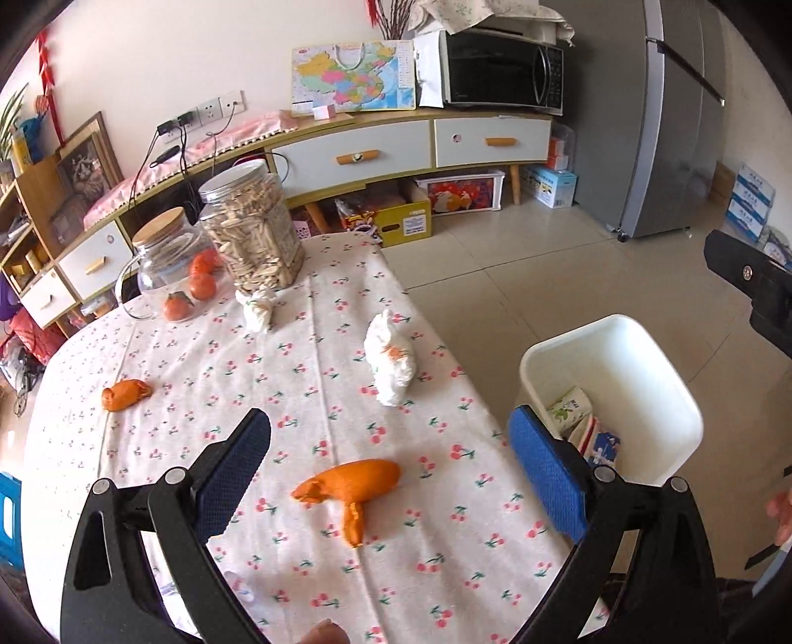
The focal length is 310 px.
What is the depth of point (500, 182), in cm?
99.0
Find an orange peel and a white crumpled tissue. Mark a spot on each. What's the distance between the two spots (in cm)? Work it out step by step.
Orange peel: pixel (354, 488), depth ≈ 18.0 cm
White crumpled tissue: pixel (391, 359), depth ≈ 24.8 cm
Gap in the image plane ≈ 8.3 cm
Depth gap = 24.8 − 18.0 = 6.8 cm
Distance = √(gap in the image plane² + depth gap²) = √(8.3² + 6.8²) = 10.7 cm
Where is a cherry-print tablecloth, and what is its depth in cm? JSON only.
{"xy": [248, 377], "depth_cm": 27.7}
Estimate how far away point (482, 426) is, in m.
0.226
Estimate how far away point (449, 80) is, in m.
0.633
